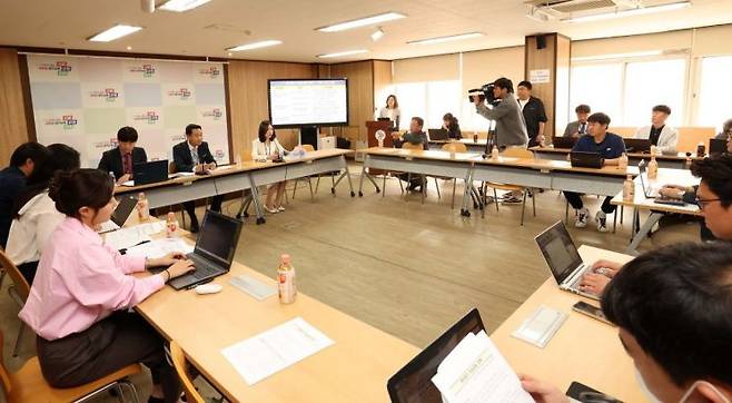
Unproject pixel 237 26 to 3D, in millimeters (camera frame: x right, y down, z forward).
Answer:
(-1591, -2170, 5492)

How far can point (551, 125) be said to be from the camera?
296 inches

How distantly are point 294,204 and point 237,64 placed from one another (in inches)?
162

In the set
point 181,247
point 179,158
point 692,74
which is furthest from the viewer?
point 692,74

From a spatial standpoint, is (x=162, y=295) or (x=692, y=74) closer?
(x=162, y=295)

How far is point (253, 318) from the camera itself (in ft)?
5.86

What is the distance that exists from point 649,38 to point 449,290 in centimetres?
642

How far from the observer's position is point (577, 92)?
830cm

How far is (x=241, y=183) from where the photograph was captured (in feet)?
18.5

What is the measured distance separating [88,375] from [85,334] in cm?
16

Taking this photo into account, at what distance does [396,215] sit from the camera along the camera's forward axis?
5996 millimetres

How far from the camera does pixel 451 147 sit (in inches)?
265

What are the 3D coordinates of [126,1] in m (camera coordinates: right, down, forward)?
(-2.13, -1.77, 3.94)

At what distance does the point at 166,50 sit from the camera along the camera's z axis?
24.6 ft

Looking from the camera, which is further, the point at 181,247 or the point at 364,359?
the point at 181,247

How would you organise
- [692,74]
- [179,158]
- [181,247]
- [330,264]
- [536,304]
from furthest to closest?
[692,74], [179,158], [330,264], [181,247], [536,304]

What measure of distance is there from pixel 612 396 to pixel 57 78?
8208mm

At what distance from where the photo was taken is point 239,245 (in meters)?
4.95

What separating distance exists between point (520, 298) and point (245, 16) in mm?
4056

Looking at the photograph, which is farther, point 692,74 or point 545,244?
point 692,74

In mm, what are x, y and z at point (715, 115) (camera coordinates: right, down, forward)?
(5554, -1369, 7039)

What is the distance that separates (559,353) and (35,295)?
2003mm

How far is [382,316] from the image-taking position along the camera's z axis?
3.28 metres
